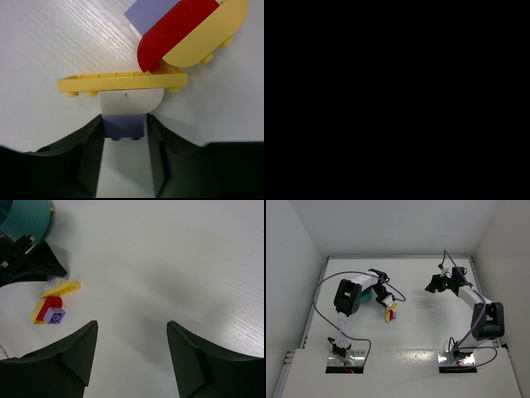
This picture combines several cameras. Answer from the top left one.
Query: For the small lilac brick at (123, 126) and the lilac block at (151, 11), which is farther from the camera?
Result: small lilac brick
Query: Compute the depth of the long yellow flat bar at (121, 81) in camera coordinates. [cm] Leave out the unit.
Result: 12.3
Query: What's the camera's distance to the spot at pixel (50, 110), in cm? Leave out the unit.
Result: 16.4
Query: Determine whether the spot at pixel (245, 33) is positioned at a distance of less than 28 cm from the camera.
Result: Yes.
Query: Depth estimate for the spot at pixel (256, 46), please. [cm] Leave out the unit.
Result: 13.4
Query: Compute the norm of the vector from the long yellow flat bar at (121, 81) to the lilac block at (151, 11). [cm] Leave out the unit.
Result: 5.1
